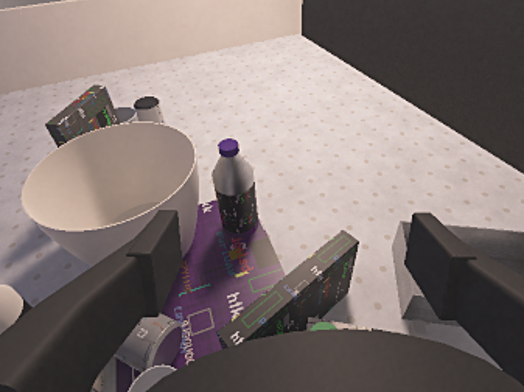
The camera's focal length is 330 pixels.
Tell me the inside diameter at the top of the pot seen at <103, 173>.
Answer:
0.23 m
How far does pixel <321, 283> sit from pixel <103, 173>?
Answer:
0.43 m
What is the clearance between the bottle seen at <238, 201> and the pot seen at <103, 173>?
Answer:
0.02 m
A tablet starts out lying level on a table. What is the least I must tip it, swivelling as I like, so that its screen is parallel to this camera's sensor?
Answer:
45°
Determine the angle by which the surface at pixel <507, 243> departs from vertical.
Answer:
0°
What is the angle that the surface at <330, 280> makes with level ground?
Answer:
90°
